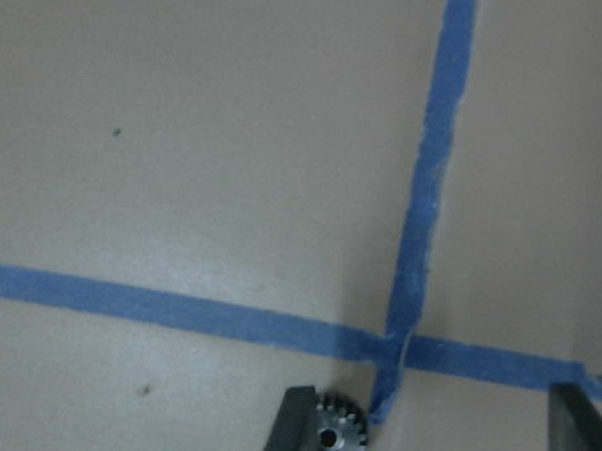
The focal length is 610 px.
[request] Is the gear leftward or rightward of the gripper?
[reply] Left
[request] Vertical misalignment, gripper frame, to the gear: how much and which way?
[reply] Down 1.0 cm
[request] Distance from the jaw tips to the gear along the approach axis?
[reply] Approx. 1.5 cm
